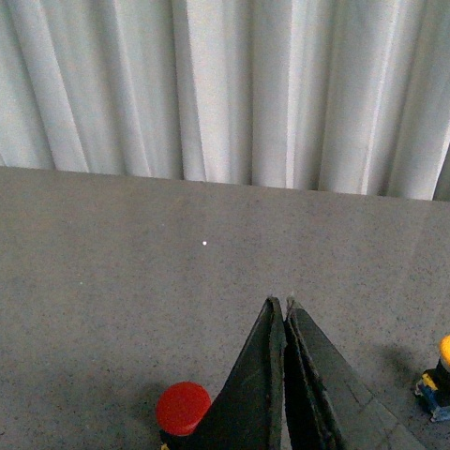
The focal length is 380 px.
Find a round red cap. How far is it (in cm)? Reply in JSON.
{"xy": [182, 408], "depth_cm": 25.6}
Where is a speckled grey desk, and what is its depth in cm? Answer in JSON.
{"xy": [87, 272], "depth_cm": 49.7}
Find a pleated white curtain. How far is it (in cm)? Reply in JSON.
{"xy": [247, 85], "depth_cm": 65.2}
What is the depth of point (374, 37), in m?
0.56
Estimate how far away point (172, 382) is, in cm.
35.1
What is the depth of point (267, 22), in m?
0.57
